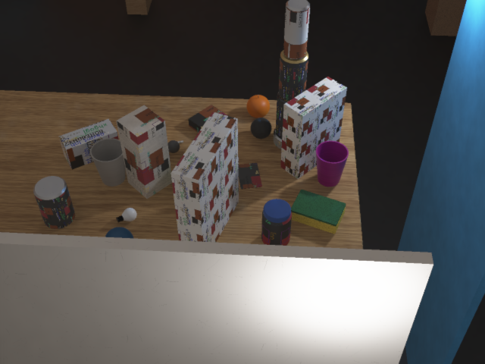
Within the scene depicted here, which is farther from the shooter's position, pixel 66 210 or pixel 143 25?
pixel 143 25

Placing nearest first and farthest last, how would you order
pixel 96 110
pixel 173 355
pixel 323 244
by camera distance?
pixel 173 355 → pixel 323 244 → pixel 96 110

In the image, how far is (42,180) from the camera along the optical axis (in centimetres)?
145.8

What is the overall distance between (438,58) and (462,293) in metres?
1.971

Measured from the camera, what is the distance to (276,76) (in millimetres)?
3108

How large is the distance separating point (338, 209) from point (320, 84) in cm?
30.4

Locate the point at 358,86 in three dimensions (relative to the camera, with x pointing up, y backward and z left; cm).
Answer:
(45.8, -305.6, -55.2)

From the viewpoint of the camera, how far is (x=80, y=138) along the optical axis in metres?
1.614

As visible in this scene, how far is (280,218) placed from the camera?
4.531 feet

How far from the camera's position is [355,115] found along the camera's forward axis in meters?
2.907

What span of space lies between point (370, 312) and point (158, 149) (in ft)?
2.341

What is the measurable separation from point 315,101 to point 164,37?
2022mm

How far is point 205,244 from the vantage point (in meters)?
0.893

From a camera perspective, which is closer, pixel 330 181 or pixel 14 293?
pixel 14 293

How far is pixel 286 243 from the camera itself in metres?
1.452

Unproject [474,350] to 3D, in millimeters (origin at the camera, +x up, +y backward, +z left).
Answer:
(-551, -2091, -756)

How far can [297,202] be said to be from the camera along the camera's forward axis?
4.956 ft
